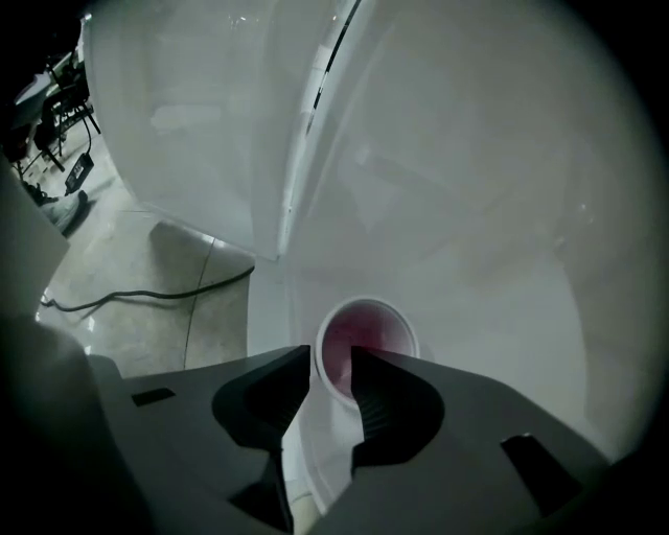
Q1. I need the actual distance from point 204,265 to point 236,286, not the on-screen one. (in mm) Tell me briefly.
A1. It's about 72 mm.

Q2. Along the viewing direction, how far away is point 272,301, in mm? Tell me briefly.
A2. Estimated at 221 mm.

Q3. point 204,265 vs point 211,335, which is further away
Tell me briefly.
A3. Point 204,265 is further away.

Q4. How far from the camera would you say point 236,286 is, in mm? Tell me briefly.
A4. It's 239 mm away.

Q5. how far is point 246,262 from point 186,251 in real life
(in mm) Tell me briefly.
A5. Looks like 117 mm.

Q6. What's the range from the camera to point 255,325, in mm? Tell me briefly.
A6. The camera is 197 mm from point 255,325.

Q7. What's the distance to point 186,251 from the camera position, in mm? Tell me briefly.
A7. I'd estimate 227 mm.

